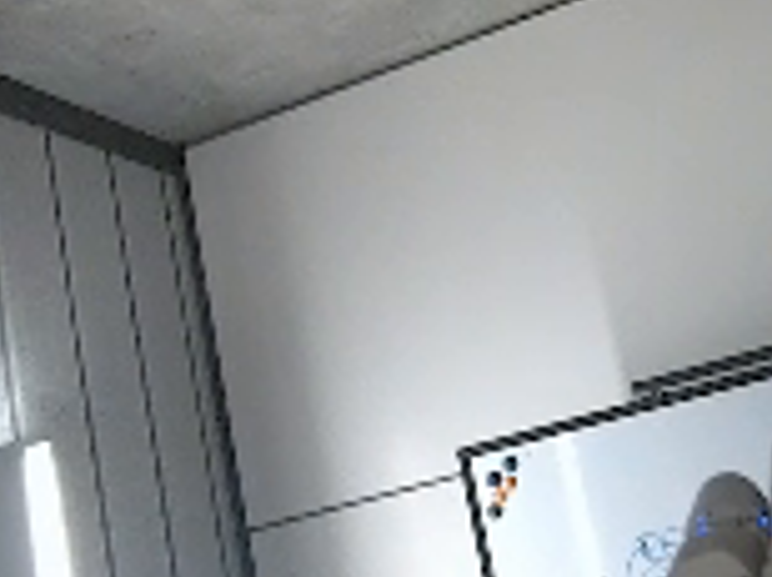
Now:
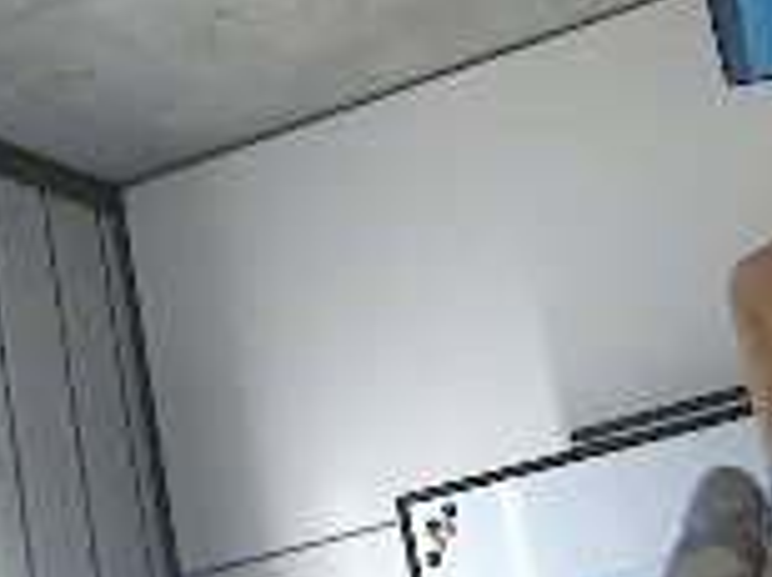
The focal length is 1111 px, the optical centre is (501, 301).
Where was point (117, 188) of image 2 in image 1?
[179, 148]
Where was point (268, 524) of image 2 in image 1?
[332, 477]
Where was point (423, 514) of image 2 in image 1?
[485, 466]
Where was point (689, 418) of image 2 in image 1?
[754, 368]
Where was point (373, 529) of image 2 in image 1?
[434, 482]
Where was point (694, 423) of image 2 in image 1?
[759, 373]
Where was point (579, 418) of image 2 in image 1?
[640, 369]
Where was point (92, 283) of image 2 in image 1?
[157, 242]
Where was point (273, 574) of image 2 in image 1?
[332, 529]
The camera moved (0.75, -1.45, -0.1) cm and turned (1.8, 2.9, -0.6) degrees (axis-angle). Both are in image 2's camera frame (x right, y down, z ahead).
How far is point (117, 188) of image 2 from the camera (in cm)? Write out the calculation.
Match in image 1: (179, 148)
Lens distortion: small, but non-square pixels can throw off triangulation
Depth by eye ≈ 270.4 cm
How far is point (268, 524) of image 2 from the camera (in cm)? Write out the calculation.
Match in image 1: (332, 477)
Lens distortion: small, but non-square pixels can throw off triangulation
Depth by eye ≈ 248.6 cm
